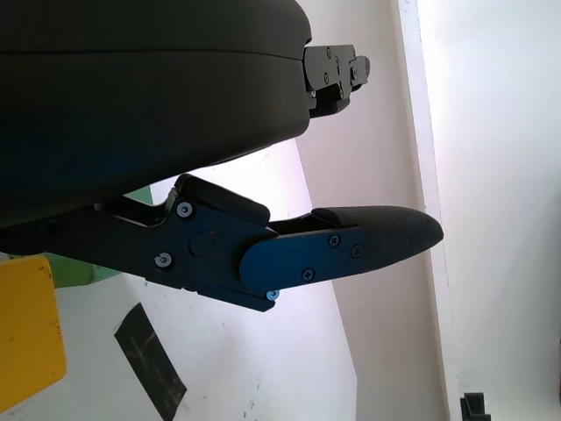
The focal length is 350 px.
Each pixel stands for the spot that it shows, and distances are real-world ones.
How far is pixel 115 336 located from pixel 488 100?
0.565 metres

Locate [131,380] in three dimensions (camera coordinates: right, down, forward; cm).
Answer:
(-8.6, 10.0, 19.8)

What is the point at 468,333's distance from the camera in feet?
2.190

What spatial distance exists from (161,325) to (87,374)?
57mm

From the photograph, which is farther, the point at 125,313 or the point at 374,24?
the point at 374,24

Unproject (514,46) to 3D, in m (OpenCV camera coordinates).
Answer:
(0.331, -0.226, 0.479)

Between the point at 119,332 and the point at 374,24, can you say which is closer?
the point at 119,332

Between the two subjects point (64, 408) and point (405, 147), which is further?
point (405, 147)

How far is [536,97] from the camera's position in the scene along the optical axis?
496 millimetres

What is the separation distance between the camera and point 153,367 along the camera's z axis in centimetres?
21.4

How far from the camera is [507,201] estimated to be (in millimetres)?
559

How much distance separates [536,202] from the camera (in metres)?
0.549

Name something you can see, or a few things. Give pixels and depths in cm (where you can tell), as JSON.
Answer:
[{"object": "yellow block", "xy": [26, 332]}, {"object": "green block", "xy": [74, 271], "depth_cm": 14.0}]

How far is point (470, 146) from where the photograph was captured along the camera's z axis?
0.540m

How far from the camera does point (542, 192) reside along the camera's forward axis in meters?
0.542

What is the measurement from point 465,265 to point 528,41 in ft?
1.191

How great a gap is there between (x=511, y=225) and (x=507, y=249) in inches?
1.78

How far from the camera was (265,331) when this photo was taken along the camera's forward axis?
1.168ft
